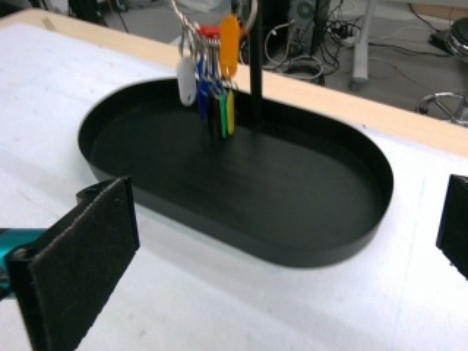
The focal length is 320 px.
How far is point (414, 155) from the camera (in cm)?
32.1
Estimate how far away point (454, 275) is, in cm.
23.6
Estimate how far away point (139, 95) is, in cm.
35.9
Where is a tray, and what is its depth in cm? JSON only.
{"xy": [272, 192], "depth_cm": 29.0}
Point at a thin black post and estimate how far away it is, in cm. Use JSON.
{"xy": [258, 66], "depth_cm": 28.9}
